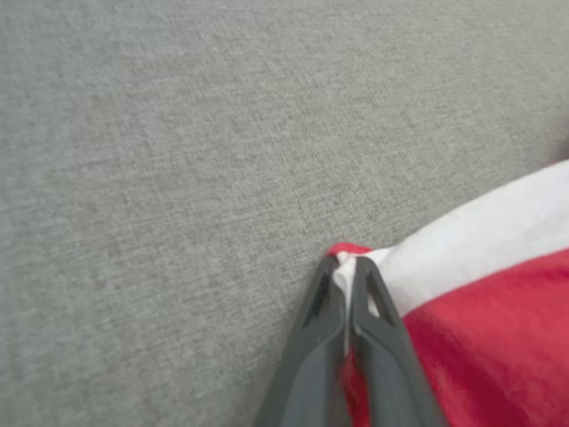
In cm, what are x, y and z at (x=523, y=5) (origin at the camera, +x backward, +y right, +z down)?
(-24.2, 16.2, -14.4)

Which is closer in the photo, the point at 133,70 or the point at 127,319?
the point at 127,319

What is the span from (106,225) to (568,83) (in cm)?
23.8

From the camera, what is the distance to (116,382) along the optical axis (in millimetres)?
80

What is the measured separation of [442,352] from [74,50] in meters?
0.137

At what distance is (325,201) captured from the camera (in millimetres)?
113

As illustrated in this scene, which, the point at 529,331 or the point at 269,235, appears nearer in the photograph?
the point at 529,331

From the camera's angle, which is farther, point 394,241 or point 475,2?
point 475,2

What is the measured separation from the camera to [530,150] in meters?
0.149

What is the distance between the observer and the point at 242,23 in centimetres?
15.5

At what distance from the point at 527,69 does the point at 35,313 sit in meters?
0.232

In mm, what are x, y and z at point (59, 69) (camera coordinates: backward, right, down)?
(-124, -64, -42)

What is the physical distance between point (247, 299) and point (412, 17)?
0.567 ft

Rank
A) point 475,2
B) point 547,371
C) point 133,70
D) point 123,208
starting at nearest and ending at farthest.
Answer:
point 547,371, point 123,208, point 133,70, point 475,2

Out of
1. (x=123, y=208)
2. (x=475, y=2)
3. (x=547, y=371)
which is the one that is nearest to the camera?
(x=547, y=371)

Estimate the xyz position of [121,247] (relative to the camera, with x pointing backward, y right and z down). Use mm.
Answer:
(-96, -37, 8)

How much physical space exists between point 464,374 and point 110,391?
74 mm

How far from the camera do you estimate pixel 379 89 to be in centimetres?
14.9

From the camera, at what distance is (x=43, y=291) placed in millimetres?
88

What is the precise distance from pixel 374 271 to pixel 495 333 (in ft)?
0.105

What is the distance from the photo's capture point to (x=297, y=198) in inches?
4.42

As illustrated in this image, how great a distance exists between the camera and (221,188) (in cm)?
11.0

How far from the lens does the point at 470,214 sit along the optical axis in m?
0.103
